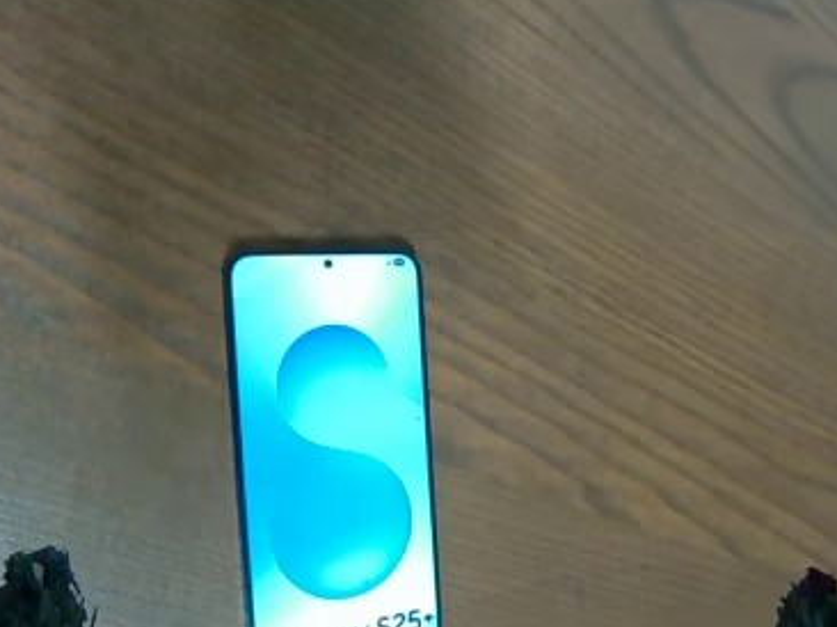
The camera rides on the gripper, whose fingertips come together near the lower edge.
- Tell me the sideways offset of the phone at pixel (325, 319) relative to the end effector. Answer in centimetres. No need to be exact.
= 4 left
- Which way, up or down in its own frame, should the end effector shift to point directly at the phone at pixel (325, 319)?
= down
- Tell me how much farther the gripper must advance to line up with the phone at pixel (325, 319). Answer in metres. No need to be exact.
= 0.18
